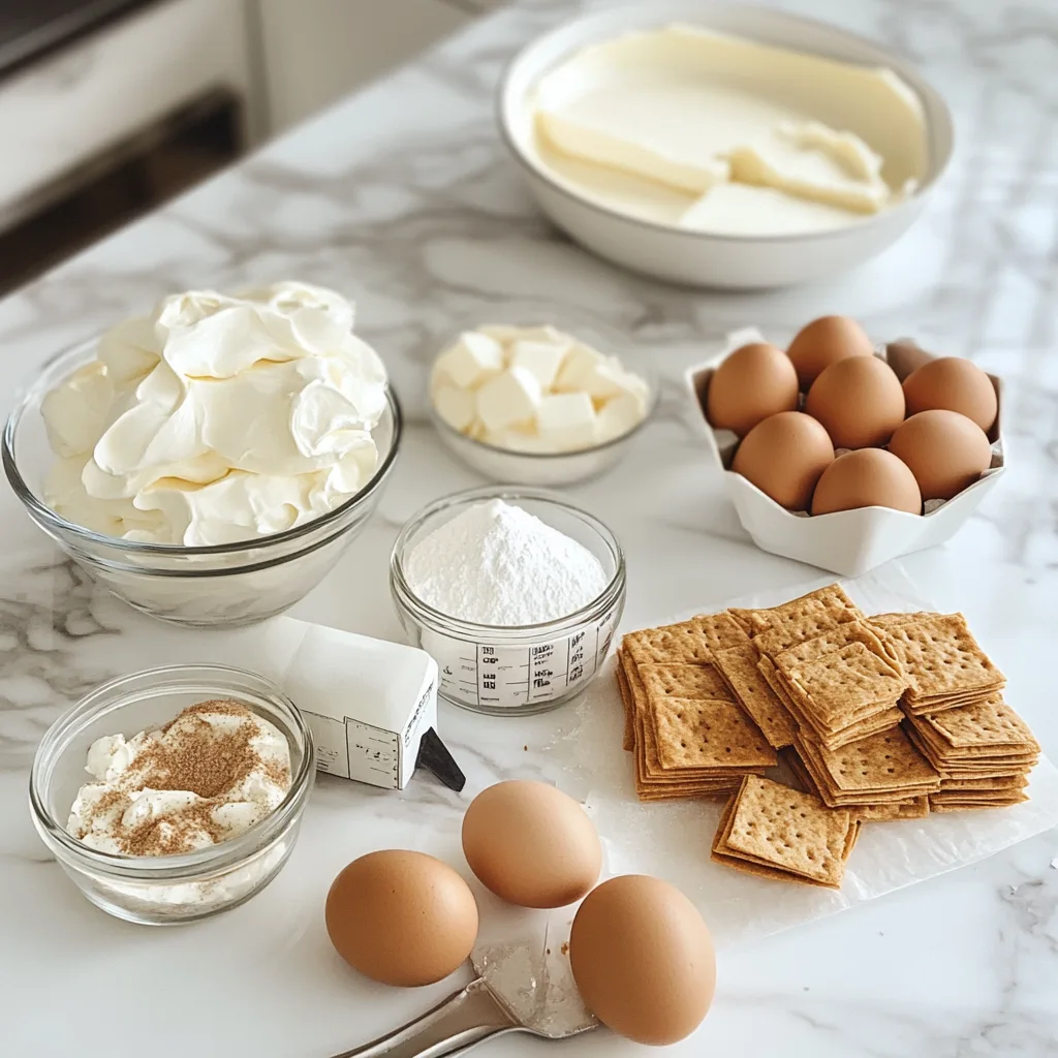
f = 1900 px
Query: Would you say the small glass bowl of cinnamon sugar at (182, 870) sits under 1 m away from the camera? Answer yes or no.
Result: yes
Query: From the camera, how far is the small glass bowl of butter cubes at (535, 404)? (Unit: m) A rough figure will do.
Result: 0.81
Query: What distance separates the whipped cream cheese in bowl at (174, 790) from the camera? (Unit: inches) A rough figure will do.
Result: 25
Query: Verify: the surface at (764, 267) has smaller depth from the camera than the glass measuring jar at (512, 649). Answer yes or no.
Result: no
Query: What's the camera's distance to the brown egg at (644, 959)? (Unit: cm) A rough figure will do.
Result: 61
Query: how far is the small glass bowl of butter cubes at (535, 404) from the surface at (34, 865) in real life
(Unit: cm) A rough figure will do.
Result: 29
